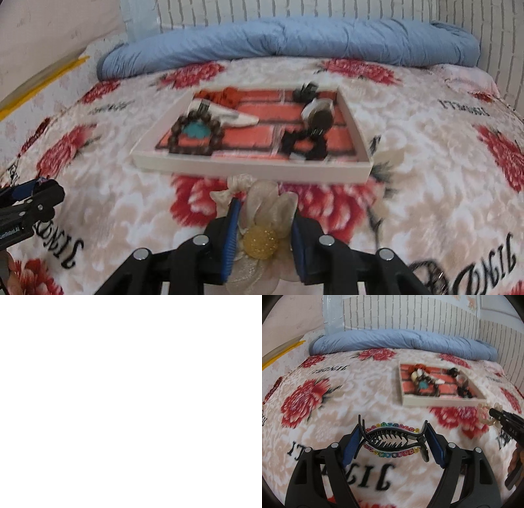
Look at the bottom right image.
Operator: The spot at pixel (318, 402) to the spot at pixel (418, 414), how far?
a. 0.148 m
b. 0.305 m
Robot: b
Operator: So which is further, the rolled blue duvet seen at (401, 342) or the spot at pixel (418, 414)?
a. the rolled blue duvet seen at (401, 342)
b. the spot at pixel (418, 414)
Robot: a
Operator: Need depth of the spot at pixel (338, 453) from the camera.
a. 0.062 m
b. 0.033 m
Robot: a
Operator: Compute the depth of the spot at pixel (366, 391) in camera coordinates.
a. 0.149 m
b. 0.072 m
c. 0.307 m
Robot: c
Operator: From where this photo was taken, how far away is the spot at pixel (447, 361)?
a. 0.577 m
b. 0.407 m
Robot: a
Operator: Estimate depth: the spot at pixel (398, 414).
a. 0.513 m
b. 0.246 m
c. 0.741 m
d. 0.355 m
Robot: b
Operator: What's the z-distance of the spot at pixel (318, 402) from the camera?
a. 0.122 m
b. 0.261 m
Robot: b
